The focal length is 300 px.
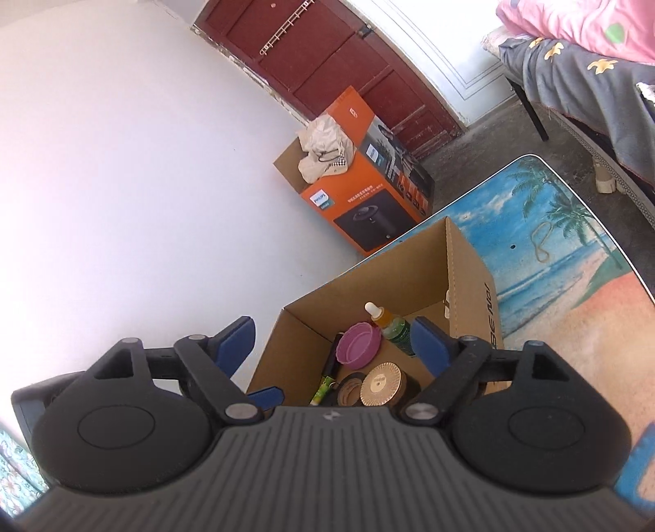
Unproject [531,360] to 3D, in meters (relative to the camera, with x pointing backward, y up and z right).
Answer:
(-0.070, -0.031, 0.057)

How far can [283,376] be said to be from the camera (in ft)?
1.415

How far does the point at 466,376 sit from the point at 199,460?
0.212 feet

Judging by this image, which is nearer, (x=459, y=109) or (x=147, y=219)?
(x=147, y=219)

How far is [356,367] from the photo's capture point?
0.416 metres

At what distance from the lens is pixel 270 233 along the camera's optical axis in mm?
1387

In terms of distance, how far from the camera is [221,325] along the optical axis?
104.3cm

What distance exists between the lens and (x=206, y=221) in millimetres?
1183

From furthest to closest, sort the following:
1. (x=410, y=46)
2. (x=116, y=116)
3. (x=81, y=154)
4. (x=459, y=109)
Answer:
(x=459, y=109) > (x=410, y=46) > (x=116, y=116) > (x=81, y=154)

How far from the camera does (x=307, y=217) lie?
1597 millimetres

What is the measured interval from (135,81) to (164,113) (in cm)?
29.1

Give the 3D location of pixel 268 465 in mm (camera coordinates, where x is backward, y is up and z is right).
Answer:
(-41, -35, -11)

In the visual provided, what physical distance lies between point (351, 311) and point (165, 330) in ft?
2.464

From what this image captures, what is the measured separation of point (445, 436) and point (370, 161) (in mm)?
1291

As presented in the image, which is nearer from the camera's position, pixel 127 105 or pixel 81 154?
pixel 81 154

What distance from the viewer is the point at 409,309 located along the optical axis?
1.370 ft

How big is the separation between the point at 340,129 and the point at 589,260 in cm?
111.9

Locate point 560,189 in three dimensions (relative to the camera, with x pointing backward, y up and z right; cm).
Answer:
(-33.2, 8.7, 31.8)

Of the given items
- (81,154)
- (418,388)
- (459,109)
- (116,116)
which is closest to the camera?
(418,388)

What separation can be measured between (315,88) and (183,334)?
1.678 meters

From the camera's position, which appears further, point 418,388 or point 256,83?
point 256,83

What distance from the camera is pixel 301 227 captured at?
1533 mm

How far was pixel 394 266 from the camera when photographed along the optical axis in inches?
14.76
